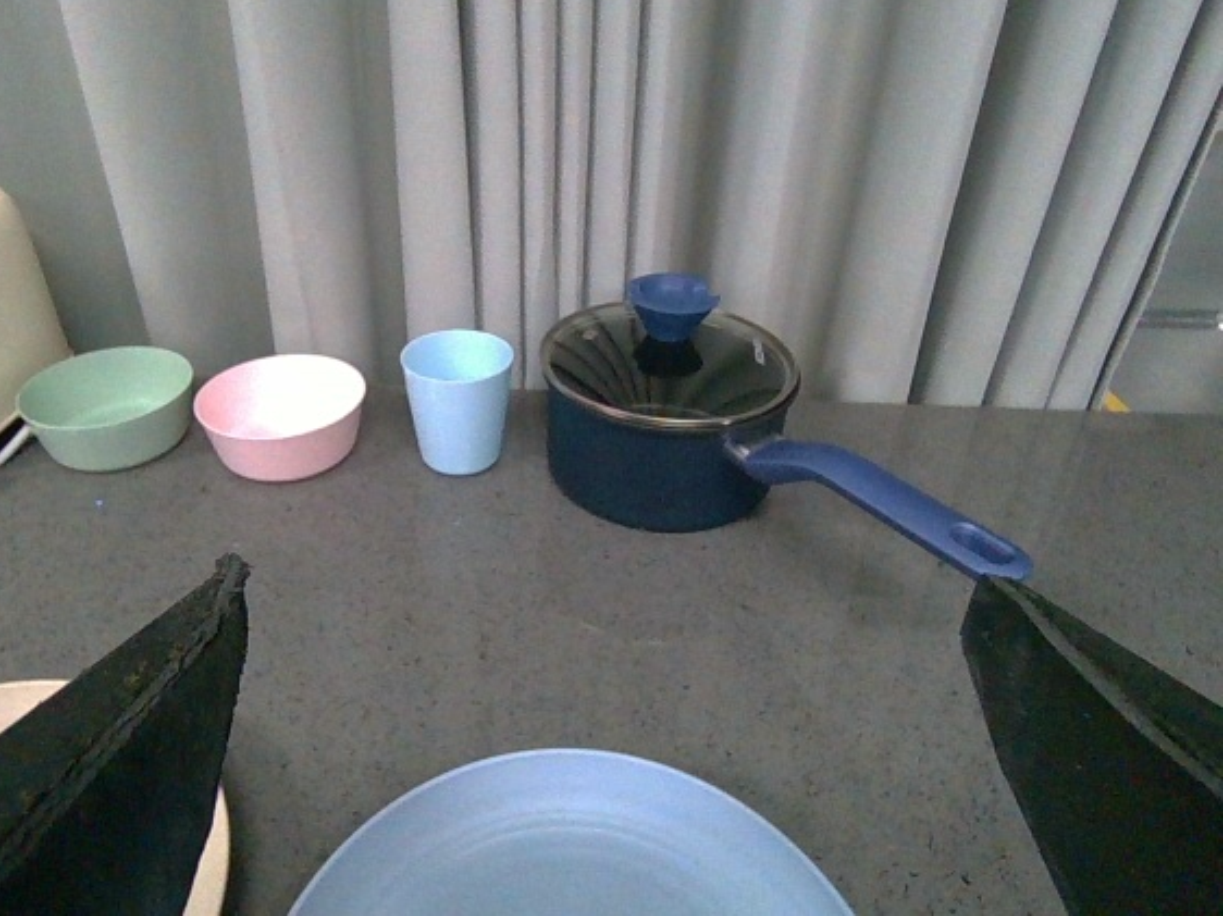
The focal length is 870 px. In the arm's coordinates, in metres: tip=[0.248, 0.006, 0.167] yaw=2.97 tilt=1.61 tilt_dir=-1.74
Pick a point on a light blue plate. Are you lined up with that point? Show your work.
Light blue plate: at (571, 838)
Going straight down, the gripper lands: below the picture
Error right in the picture: about 0.001 m
Error up in the picture: about 0.156 m
Picture right, in the arm's axes = (cos(yaw), sin(yaw)) = (cos(2.97), sin(2.97)) = (-0.985, 0.171)
Picture up, in the arm's axes = (-sin(yaw), cos(yaw)) = (-0.171, -0.985)
Move = error right * picture right + error up * picture up = 0.001 * (-0.985, 0.171) + 0.156 * (-0.171, -0.985) = (-0.028, -0.153) m
Target = tip + move = (0.248, 0.006) + (-0.028, -0.153) = (0.220, -0.147) m
Distance to move = sqrt((-0.028)^2 + (-0.153)^2) = 0.156 m
Lined up (within 0.02 m)? 0.156 >= 0.02, so no
